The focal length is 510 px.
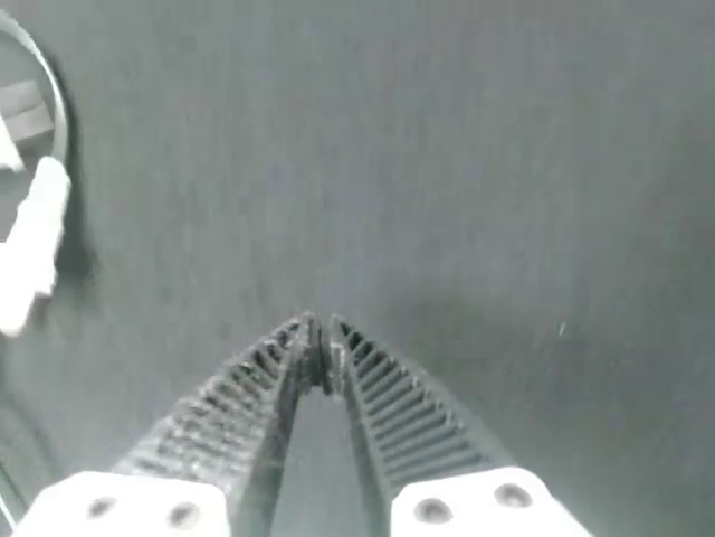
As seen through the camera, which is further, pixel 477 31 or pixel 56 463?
pixel 477 31

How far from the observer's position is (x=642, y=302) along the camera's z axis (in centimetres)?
15.6

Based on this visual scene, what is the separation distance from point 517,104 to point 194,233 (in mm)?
116

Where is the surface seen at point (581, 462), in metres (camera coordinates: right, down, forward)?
(0.066, 0.059, 0.148)

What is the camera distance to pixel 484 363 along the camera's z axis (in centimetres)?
15.4

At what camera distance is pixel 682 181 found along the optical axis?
0.164 m

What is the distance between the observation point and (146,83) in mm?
177

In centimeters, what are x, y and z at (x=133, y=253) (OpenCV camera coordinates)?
(-7.1, -0.2, 16.5)

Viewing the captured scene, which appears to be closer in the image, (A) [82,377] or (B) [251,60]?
(A) [82,377]

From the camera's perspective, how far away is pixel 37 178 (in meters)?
0.170

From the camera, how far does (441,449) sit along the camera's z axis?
0.086 metres

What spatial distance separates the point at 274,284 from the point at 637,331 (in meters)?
0.112

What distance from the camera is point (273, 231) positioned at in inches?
6.51

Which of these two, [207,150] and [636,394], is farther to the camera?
[207,150]

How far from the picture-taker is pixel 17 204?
169mm

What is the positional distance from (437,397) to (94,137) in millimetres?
146

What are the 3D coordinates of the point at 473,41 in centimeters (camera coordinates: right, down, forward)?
(4.2, -7.5, 17.6)

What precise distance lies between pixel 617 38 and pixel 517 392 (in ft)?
0.409

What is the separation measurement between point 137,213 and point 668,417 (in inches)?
6.91

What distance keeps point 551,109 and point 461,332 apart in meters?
0.081

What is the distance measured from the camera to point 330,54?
0.177 m
